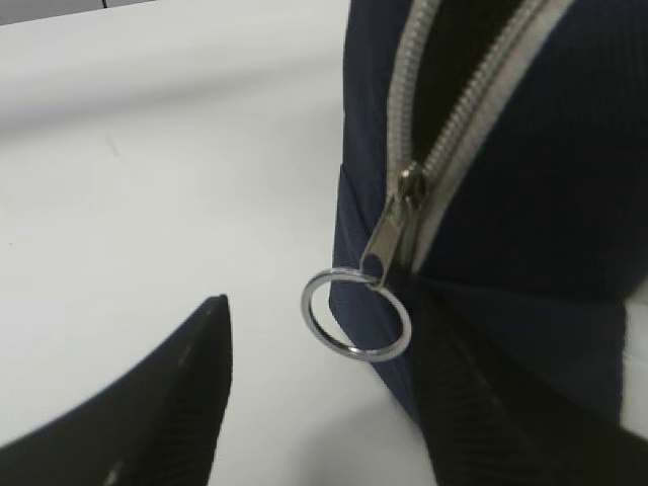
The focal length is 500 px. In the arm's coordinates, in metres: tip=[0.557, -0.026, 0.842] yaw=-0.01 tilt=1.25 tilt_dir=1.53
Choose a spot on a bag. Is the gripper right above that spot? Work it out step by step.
Bag: at (567, 203)
Where the gripper would land: (294, 477)
Gap right in the image ≈ 0.046 m
Gap up in the image ≈ 0.005 m
Image right, in the arm's axes = (cos(yaw), sin(yaw)) = (cos(-0.01), sin(-0.01)) = (1.000, -0.010)
Image up, in the arm's axes = (-sin(yaw), cos(yaw)) = (0.010, 1.000)
Move = gap right × image right + gap up × image up = 0.046 × (1.000, -0.010) + 0.005 × (0.010, 1.000) = (0.046, 0.005) m
Target = tip + move = (0.557, -0.026) + (0.046, 0.005) = (0.603, -0.021) m
Distance to move = √(0.046² + 0.005²) = 0.046 m
Lined up (within 0.02 m)? 0.046 ≥ 0.02, so no
